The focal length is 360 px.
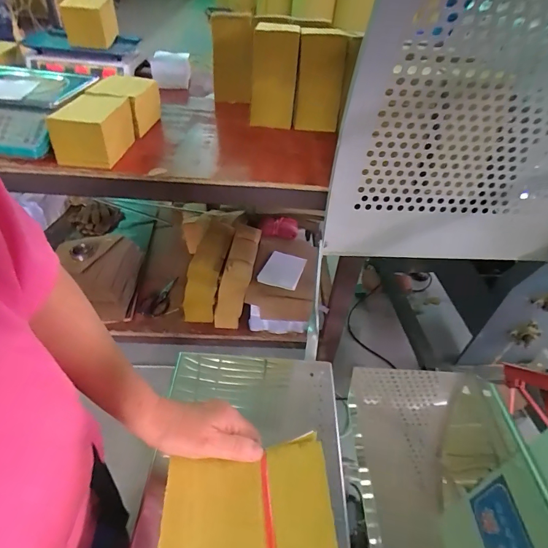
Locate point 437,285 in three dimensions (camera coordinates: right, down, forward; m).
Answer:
(0.816, 0.059, 1.812)

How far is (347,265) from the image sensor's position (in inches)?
39.09

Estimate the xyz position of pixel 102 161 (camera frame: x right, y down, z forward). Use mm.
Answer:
(-357, -234, 756)

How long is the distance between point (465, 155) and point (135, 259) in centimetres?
99.3

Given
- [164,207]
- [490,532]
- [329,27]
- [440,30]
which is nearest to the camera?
[440,30]

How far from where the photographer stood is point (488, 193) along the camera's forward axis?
25.91 inches

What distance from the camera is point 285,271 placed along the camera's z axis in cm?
106.0

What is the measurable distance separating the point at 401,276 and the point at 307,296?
0.709 metres

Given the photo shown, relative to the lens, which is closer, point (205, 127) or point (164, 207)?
point (205, 127)

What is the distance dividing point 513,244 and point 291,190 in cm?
45.4

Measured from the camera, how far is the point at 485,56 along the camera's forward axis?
0.500 m

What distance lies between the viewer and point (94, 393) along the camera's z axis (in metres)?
0.368

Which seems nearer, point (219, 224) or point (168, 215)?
point (219, 224)

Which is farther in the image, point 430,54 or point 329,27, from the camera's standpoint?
point 329,27

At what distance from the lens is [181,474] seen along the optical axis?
13.81 inches

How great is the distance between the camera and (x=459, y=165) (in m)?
0.624

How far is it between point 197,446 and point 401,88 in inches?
21.03

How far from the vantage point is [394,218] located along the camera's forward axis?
26.90 inches

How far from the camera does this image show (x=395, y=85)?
523mm

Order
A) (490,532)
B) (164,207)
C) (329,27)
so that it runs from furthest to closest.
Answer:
(164,207) → (329,27) → (490,532)

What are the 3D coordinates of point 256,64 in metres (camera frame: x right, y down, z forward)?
(-0.047, -0.571, 1.004)

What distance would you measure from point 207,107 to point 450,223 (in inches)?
31.32

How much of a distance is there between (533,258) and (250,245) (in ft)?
2.332
